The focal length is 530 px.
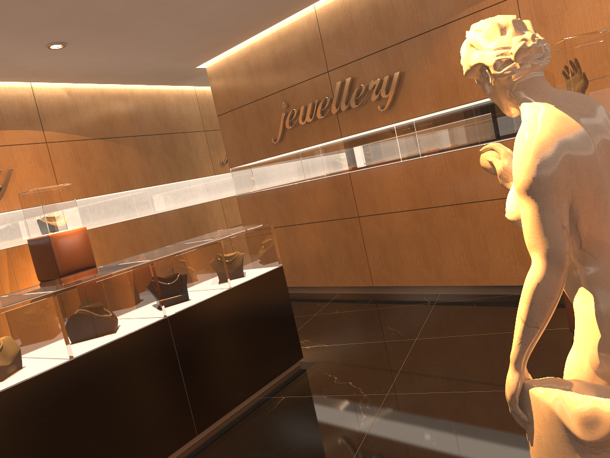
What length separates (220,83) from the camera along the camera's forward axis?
7.23 metres

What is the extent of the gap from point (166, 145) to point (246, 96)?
1817 mm

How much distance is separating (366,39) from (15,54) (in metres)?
3.53

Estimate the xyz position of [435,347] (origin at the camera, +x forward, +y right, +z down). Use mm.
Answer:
(4142, 1025, 927)

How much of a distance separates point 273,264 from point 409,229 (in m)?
1.96

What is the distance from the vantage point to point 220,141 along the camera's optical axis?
9036 millimetres

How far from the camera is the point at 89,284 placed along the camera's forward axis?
9.55 feet

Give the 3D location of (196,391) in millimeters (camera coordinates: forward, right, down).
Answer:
(3429, -706, 1054)

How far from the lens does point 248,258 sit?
158 inches

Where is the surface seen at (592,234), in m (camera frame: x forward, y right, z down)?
(1.28, 0.70, 0.01)

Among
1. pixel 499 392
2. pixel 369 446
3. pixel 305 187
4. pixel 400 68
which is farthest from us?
pixel 305 187

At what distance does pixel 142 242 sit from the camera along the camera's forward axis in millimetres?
7469

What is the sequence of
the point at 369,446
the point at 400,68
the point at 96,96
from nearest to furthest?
the point at 369,446 < the point at 400,68 < the point at 96,96

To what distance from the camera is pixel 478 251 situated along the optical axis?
5133 mm

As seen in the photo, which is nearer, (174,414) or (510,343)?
(174,414)

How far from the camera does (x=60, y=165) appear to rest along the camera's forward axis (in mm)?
6600

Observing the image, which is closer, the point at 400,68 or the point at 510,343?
the point at 510,343

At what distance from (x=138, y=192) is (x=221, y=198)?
5.47 feet

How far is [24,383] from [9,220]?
409cm

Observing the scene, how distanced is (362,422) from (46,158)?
520 centimetres

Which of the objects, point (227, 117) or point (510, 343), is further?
point (227, 117)

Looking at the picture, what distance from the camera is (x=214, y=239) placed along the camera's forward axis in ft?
12.3

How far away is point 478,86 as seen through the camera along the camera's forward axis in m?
4.77
